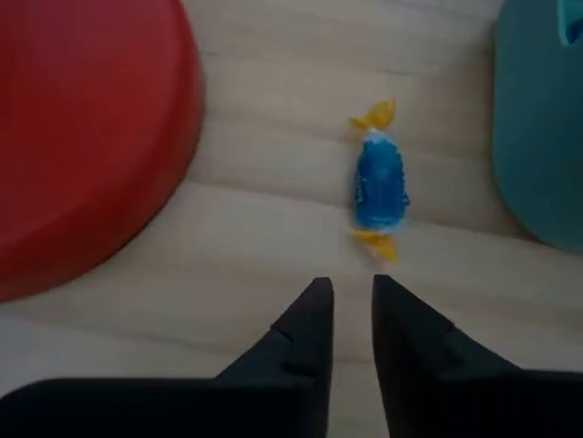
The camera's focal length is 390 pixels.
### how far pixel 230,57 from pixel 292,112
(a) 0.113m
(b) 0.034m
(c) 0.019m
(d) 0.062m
b

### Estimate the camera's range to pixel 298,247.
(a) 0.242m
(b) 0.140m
b

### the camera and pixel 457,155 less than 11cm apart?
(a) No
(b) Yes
a

